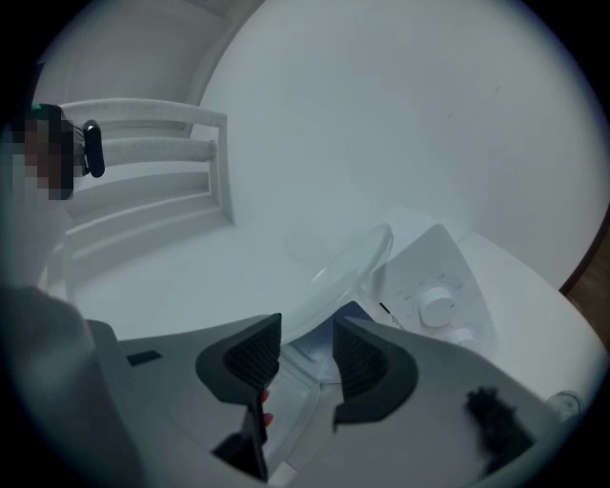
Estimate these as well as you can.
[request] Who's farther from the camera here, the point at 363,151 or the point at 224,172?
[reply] the point at 224,172
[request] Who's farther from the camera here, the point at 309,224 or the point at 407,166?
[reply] the point at 309,224
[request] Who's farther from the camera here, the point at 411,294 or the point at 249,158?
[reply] the point at 249,158
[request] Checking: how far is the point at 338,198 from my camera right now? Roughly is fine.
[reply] 20 in
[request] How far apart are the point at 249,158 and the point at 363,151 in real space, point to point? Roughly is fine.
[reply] 22 in
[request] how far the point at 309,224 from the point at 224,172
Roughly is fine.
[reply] 26 in
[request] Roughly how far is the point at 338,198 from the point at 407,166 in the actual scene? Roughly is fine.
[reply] 10 in
